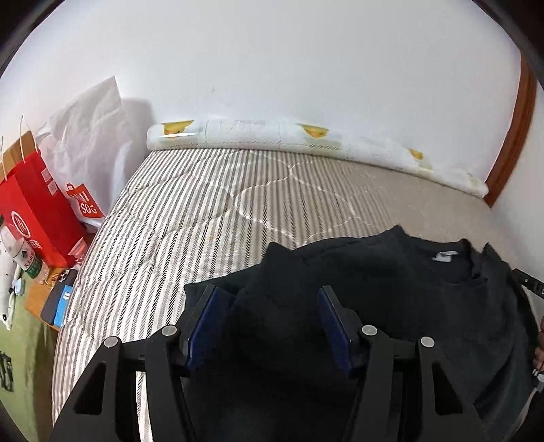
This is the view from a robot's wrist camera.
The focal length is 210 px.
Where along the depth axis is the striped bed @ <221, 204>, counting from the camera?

23.8 cm

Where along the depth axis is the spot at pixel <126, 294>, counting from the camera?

15.4 cm

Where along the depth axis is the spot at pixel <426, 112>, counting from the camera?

28.8 cm

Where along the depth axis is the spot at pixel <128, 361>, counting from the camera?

5.6 cm

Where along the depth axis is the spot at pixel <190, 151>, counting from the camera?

31.5 cm

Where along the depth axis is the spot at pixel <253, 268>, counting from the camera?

17.7 cm

